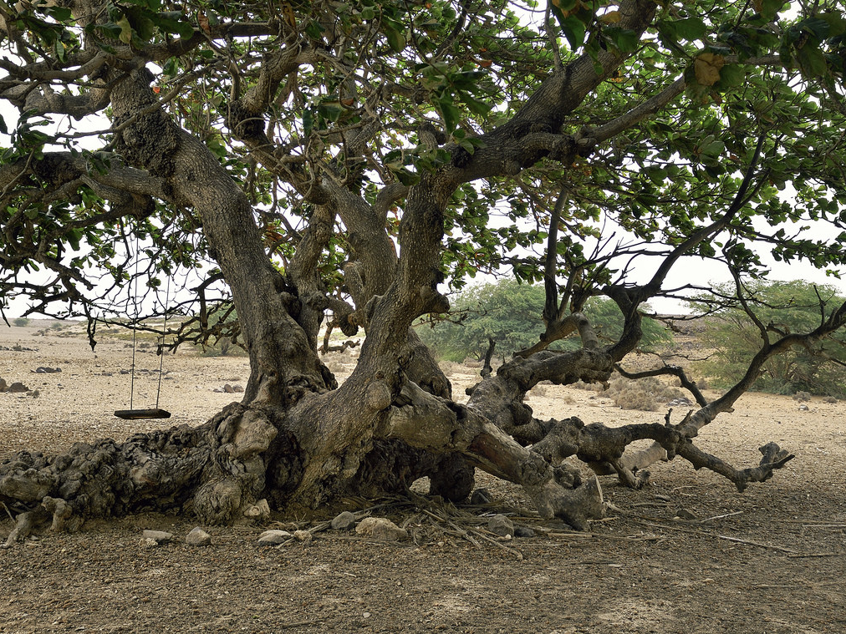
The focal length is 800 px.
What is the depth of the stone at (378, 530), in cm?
419.1
